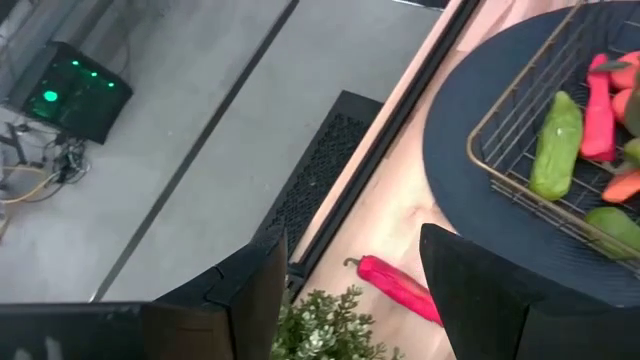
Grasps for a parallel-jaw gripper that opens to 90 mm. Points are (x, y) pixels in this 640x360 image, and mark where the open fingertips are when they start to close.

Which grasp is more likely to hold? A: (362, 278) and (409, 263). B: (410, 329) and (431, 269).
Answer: B

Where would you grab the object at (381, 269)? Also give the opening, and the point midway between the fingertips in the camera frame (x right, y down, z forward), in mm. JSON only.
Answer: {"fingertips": [[387, 304], [409, 265]], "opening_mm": 56, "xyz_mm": [94, 127, 405]}

